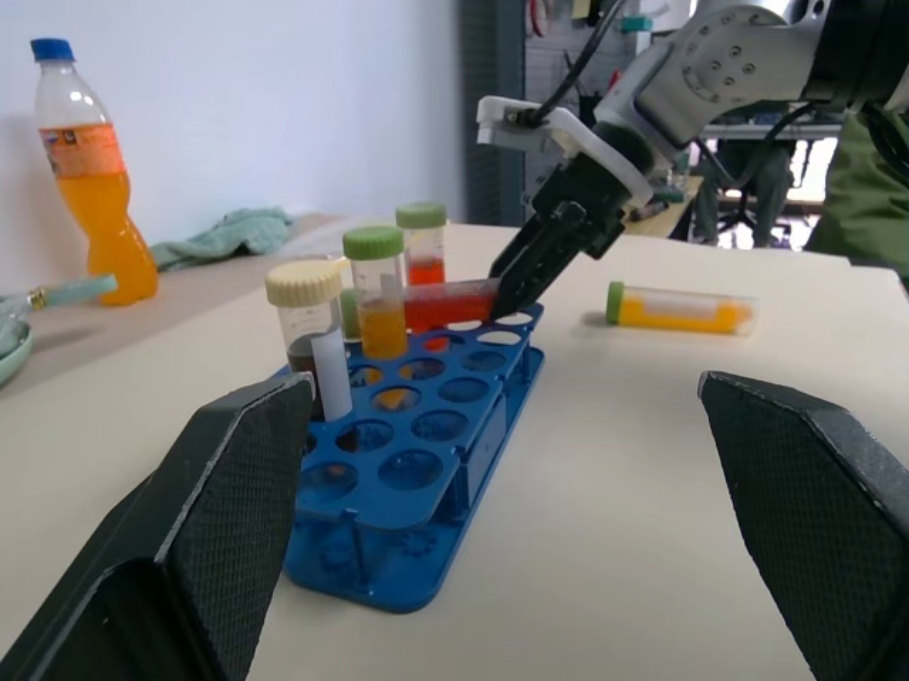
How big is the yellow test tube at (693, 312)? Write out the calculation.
True size ≈ 11.7 cm
Opposite edges: (607, 301), (753, 320)
Size in the image = √((753 - 607)² + (320 - 301)²) = 147 px
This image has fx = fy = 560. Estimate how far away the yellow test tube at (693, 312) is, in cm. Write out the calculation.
Depth = focal length · true size / size in the image = 560 · 11.7 / 147 = 44.6 cm
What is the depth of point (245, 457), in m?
0.07
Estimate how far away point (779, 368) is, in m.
0.40
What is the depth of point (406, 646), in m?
0.21
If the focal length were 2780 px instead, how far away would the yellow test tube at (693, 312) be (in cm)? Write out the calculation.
Depth = focal length · true size / size in the image = 2780 · 11.7 / 147 = 221.3 cm
